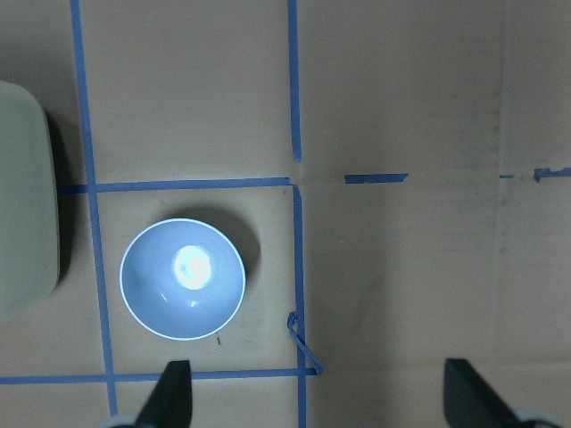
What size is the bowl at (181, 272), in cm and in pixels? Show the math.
Real size ≈ 13.5 cm
Edge pixels: (119, 279), (244, 279)
Size in pixels = 244 − 119 = 125 px
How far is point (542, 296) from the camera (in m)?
0.505
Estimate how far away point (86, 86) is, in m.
0.465
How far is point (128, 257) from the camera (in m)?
0.448
